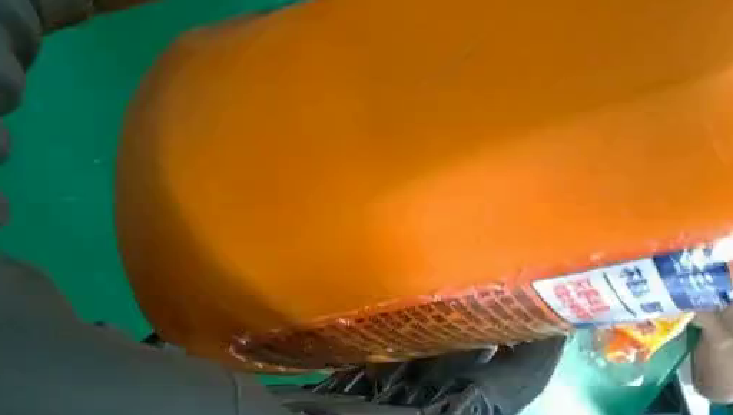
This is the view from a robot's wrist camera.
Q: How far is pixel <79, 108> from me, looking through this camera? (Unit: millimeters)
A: 233 millimeters
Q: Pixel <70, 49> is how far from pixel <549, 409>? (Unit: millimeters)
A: 516 millimeters
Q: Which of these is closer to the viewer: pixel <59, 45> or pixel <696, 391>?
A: pixel <59, 45>
